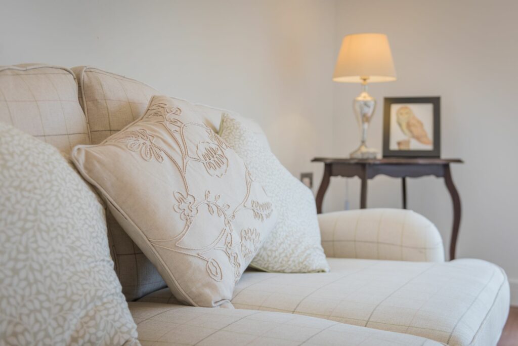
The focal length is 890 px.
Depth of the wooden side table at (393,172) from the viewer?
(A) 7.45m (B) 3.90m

B

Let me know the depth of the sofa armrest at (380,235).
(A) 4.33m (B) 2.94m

B

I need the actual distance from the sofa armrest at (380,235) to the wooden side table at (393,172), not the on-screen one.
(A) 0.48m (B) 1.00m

B

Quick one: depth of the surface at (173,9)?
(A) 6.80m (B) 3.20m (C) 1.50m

B

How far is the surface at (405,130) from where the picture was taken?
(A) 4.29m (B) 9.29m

A

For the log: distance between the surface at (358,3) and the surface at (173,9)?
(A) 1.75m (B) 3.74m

A

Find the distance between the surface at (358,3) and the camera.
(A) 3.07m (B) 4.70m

B

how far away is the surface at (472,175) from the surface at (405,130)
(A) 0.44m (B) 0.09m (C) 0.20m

A

